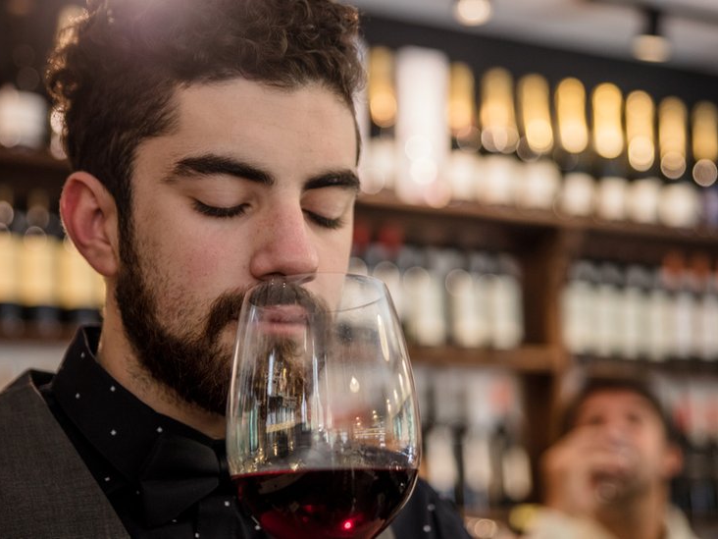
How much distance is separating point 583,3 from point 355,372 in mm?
3031

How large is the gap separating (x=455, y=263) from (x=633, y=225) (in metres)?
0.60

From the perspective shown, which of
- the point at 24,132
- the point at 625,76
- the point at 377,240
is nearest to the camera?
the point at 24,132

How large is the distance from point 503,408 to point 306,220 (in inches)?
97.3

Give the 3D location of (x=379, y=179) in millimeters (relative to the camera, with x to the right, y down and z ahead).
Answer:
(58, -260, 3166)

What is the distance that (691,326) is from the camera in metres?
3.59

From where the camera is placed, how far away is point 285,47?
101 centimetres

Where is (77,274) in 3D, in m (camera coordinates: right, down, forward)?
(-0.70, 0.01, 2.78)

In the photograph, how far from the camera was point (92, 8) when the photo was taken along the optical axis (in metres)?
1.15

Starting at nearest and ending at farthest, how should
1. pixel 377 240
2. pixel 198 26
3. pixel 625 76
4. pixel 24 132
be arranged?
pixel 198 26 → pixel 24 132 → pixel 377 240 → pixel 625 76

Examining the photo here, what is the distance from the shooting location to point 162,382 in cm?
100

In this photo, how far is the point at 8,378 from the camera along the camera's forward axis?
2889mm

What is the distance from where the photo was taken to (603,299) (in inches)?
136

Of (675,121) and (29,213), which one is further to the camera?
(675,121)

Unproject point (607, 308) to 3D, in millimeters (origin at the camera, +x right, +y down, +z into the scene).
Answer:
(785, 124, 3445)

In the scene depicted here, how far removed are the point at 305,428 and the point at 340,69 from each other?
48 centimetres

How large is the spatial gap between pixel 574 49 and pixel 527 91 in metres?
0.44

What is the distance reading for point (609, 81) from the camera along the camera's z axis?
396 centimetres

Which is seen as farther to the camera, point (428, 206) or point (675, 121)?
point (675, 121)

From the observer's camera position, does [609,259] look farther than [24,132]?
Yes

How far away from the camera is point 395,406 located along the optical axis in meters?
0.71

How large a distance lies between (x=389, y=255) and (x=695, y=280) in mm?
1162

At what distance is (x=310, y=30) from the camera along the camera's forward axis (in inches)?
41.5
